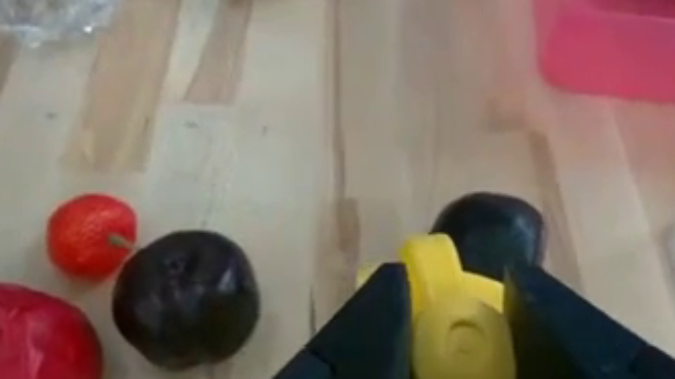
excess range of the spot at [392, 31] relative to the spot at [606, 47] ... 6.5 cm
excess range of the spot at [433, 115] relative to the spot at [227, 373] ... 8.8 cm
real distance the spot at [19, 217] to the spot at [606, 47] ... 31.8 cm
